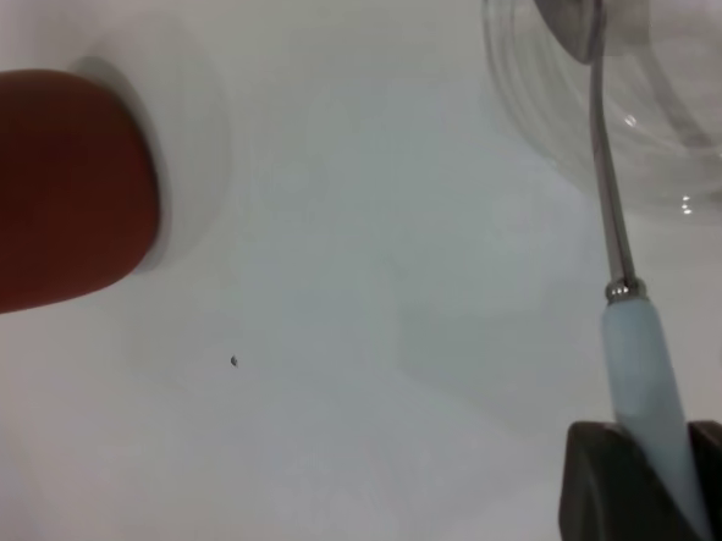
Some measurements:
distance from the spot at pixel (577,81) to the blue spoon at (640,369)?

3.1 inches

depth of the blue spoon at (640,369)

4.9 inches

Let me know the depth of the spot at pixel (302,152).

9.5 inches

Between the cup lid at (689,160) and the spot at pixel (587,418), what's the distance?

2.9 inches

